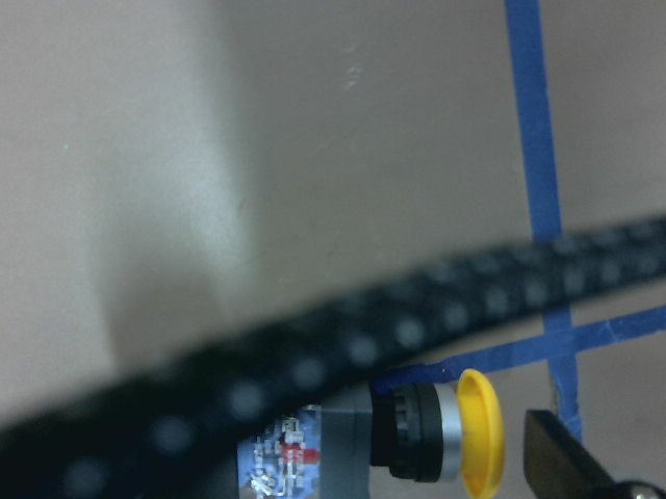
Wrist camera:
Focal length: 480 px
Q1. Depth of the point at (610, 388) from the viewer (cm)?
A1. About 17.7 cm

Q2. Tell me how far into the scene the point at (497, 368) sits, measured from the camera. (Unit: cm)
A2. About 17.1 cm

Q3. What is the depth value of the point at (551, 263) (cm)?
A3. About 16.2 cm

